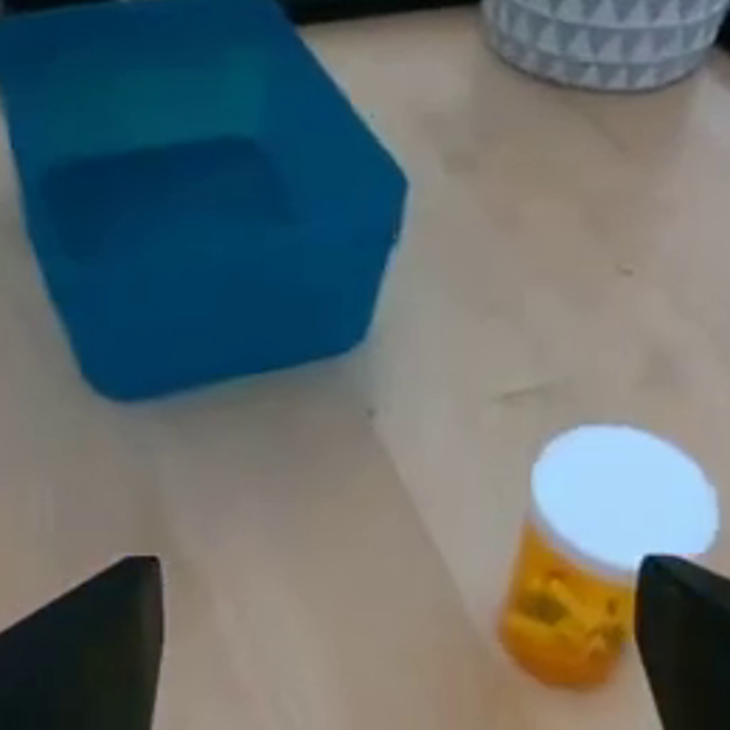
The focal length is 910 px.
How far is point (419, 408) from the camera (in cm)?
32.4
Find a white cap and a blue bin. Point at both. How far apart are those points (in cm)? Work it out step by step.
White cap: pixel (621, 489), depth ≈ 21.6 cm
Blue bin: pixel (209, 175), depth ≈ 42.1 cm
Offset in the image plane ≈ 18.0 cm
Depth offset = 42.1 - 21.6 = 20.5 cm
Distance = √(offset in the image plane² + depth offset²) = √(18.0² + 20.5²) = 27.3 cm
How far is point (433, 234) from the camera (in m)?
0.39
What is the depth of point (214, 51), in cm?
41.5
